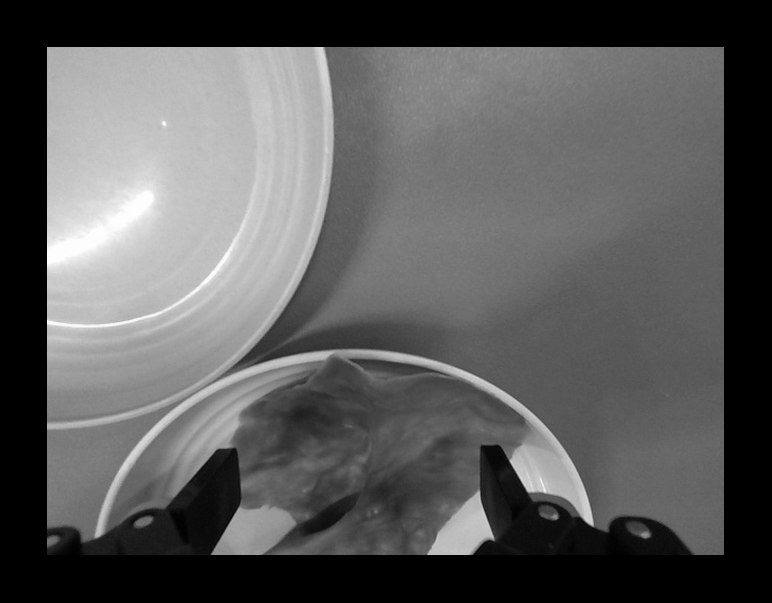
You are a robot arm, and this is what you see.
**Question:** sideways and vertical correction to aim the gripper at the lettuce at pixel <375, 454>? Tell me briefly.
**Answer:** Just 0.6 cm to the right and 0.4 cm down.

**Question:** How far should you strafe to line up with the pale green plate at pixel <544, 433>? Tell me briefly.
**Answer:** Probably 6.9 cm to the right.

